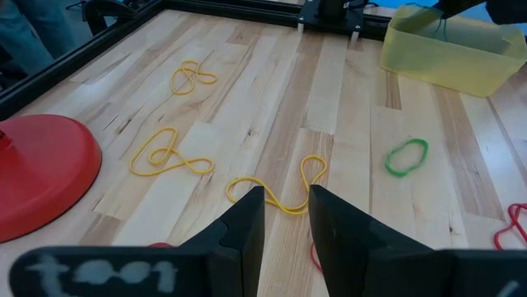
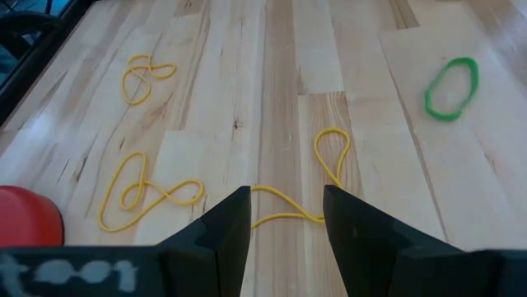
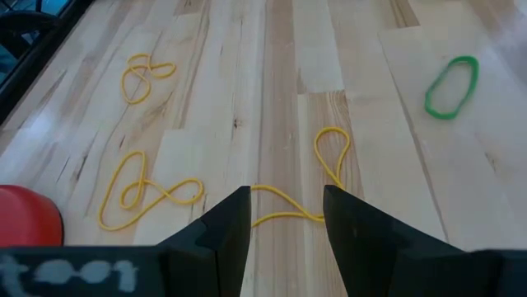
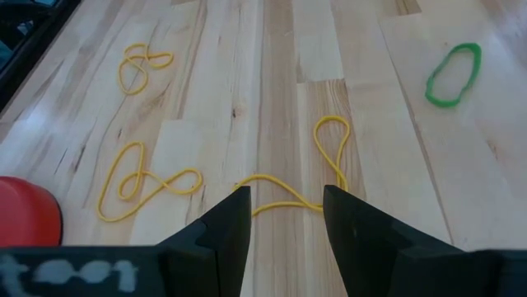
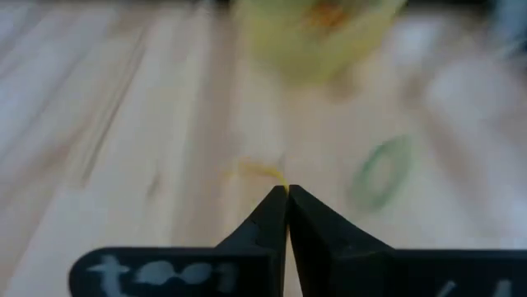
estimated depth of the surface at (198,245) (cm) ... 17.6
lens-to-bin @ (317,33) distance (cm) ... 24.6
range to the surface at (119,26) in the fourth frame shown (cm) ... 37.7
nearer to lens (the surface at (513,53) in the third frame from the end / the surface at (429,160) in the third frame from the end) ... surface at (429,160) in the third frame from the end
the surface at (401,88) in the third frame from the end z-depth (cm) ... 23.6
